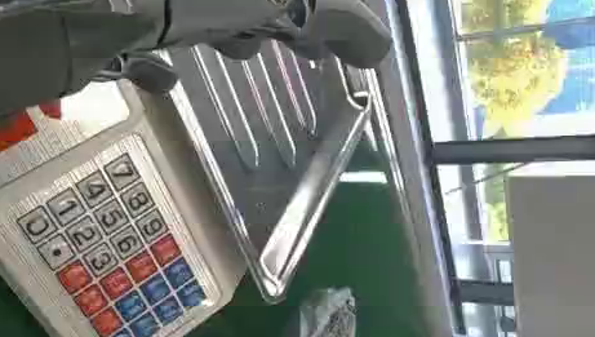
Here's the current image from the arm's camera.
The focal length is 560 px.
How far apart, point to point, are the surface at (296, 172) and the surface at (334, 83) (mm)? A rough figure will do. About 89 mm apart.
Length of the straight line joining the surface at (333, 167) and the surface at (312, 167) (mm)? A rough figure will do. I'd say 17 mm.
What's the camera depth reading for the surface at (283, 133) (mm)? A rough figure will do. The camera is 366 mm from the surface at (283, 133).
